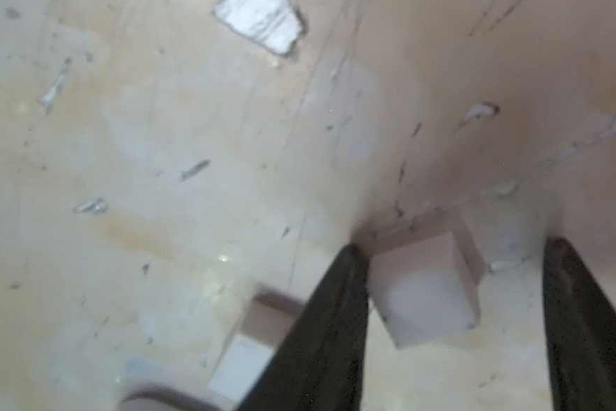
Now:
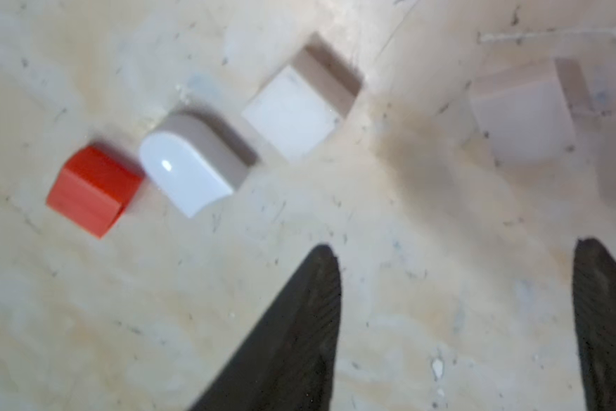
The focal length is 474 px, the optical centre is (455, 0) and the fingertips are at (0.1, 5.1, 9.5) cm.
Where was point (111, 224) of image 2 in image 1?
out of view
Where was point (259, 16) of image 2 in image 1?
[163, 291]
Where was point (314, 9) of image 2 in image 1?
[211, 268]
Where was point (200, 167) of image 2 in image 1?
out of view
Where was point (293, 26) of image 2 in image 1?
[199, 288]
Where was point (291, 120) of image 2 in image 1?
[239, 368]
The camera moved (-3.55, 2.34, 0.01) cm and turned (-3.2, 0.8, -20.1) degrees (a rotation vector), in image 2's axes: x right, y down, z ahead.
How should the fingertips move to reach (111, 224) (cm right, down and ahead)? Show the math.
Same point in image 1: out of view, so can't triangulate
Depth ~ 11.8 cm
Right of the camera ~ -8.6 cm
Down from the camera ~ 5.2 cm
Offset = (right, down, depth) - fingertips = (-8.6, 5.2, 11.8) - (0.1, 5.1, 9.5) = (-8.7, 0.1, 2.3) cm
Is that point where the fingertips would close? no
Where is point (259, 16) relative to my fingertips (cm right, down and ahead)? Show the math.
Same point in image 1: (163, 291)
Lens distortion: small
Without the rotation = (163, 291) rotated by (3.2, -0.8, 20.1) degrees = (85, 143)
Shift in x = 85 - 259 = -174 px
Pixels from centre = 85 - 455 = -370 px
Depth = (focal length * move right - pixels from centre * move ahead) / shift = (474 * (-3.55) - (-370) * 0.01) / (-174) = (-1682.7 - (-3.7)) / (-174) = -1679 / (-174) = 9.6 cm
Right of the camera = (x - centre x) * depth / focal length = (259 - 455) * 9.6 / 474 = -4.0 cm
Down from the camera = (y - centre y) * depth / focal length = (16 - 0) * 9.6 / 474 = 0.3 cm
Offset = (right, down, depth) - fingertips = (-4.0, 0.3, 9.6) - (0.1, 5.1, 9.5) = (-4.1, -4.8, 0.1) cm
Is that point where the fingertips would close? no
